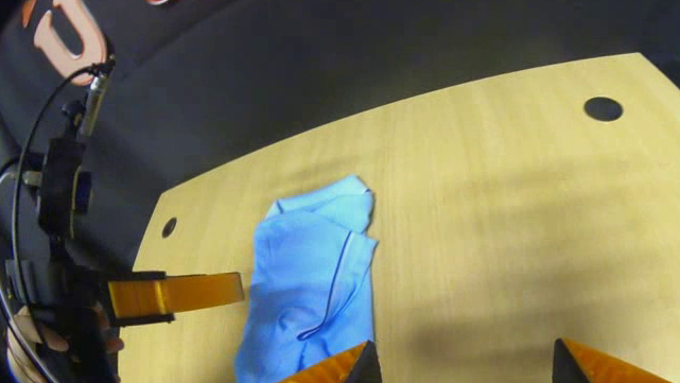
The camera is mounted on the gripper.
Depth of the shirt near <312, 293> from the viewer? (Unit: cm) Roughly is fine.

around 36 centimeters

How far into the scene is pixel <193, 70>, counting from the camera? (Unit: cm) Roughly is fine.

around 49 centimeters

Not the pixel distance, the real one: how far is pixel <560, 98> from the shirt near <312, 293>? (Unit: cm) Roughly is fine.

around 44 centimeters

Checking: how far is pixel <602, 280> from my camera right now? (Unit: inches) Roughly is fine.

around 9 inches

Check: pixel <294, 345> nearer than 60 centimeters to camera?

yes

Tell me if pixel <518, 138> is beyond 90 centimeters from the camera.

no

